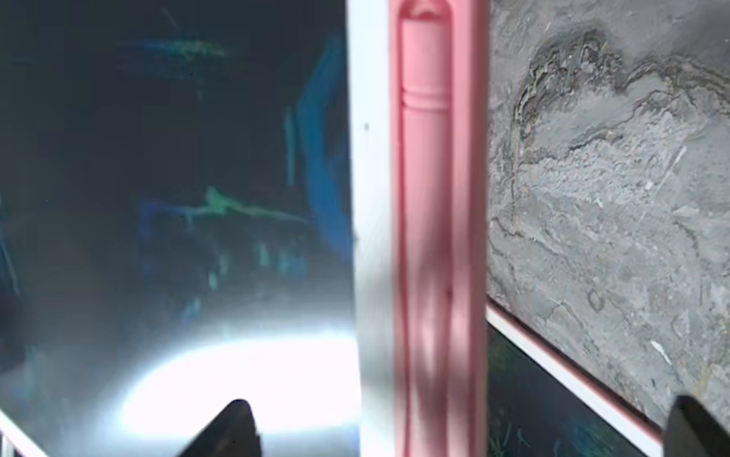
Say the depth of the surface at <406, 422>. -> 10.3 centimeters
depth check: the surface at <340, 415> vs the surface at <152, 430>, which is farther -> the surface at <152, 430>
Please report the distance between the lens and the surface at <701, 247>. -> 24.8 centimeters
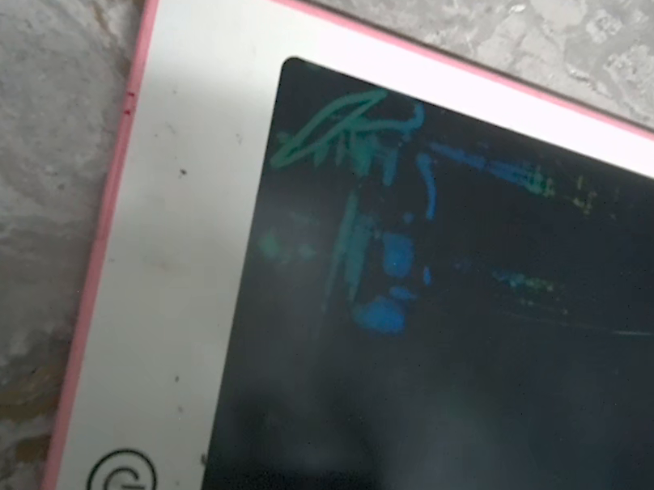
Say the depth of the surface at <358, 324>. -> 11.5 centimeters
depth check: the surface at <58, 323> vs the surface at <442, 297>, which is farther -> the surface at <442, 297>
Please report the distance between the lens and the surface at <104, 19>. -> 9.0 centimeters
